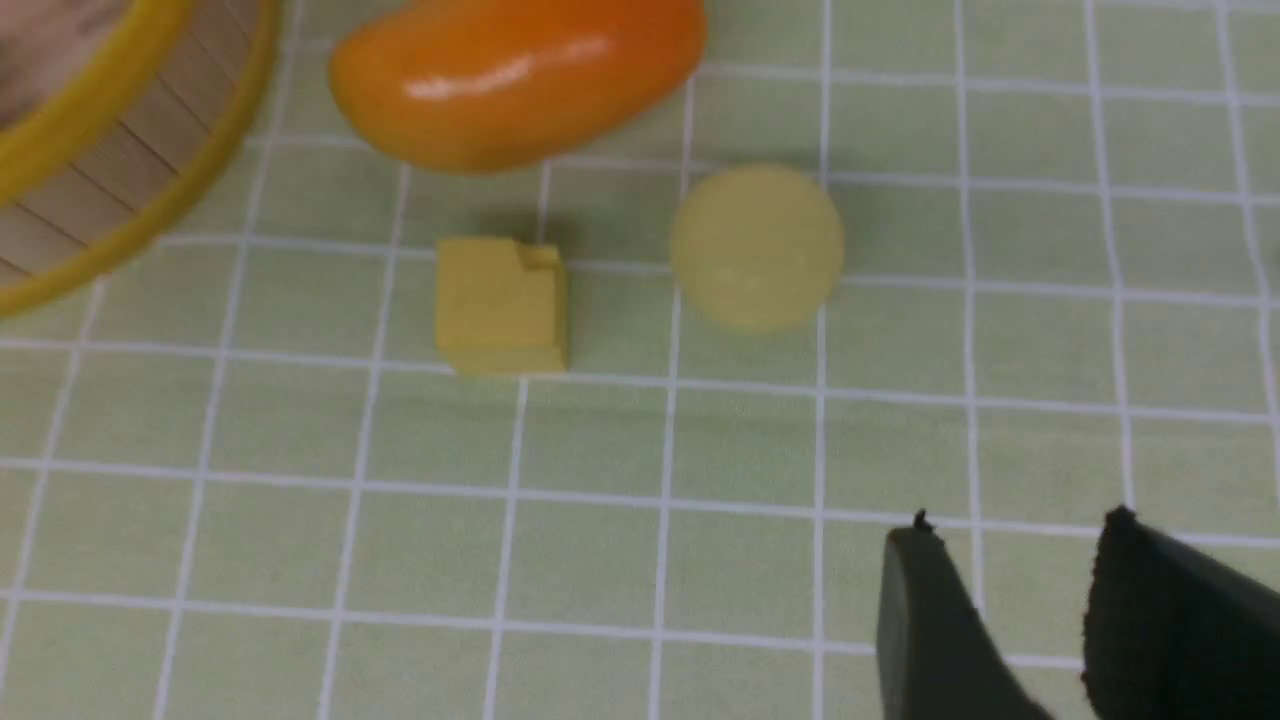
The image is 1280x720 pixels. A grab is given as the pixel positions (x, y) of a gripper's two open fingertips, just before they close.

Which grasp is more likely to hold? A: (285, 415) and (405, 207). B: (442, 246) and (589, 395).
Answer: B

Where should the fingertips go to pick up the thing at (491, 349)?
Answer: [[423, 325], [598, 316]]

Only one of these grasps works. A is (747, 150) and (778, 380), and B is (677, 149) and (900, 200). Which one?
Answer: A

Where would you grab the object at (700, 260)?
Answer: [[639, 239], [869, 284]]

